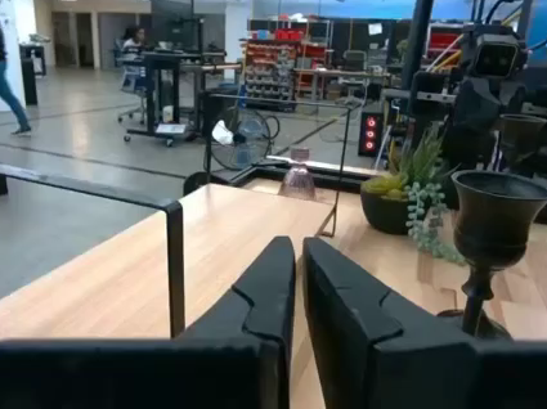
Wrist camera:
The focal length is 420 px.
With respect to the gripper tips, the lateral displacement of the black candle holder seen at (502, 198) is 16 cm to the right.
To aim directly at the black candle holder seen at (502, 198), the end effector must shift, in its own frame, down.
